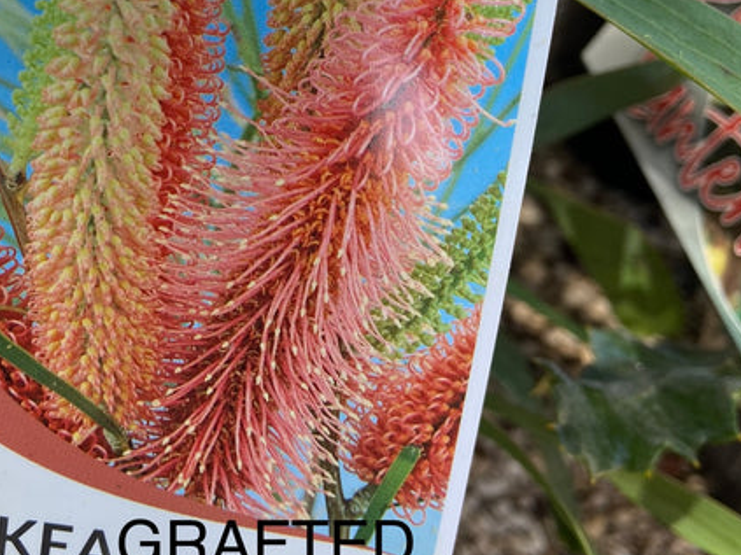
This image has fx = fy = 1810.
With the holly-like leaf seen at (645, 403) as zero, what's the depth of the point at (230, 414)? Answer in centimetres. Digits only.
-8.9

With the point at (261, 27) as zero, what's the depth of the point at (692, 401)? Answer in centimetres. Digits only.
10.9

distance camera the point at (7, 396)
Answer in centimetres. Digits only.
28.9

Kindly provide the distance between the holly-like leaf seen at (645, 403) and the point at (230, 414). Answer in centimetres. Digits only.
12.4

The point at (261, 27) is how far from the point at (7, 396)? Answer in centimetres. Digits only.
7.2

